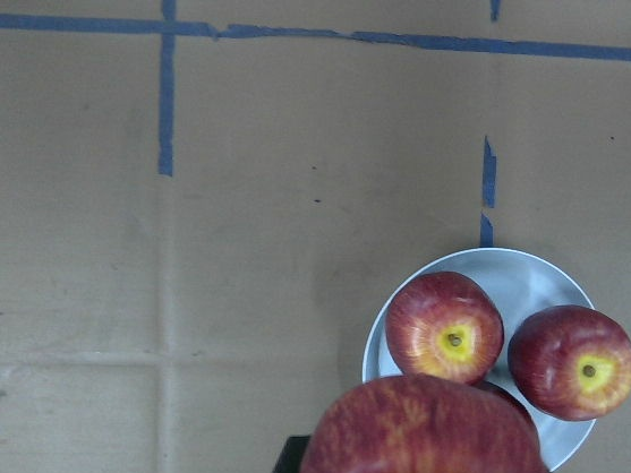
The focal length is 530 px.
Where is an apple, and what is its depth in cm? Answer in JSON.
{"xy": [416, 457], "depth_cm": 11.2}
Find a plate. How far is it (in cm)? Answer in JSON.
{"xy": [522, 283], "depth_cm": 39.3}
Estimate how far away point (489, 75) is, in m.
0.386
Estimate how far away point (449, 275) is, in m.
0.339
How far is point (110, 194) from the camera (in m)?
0.370
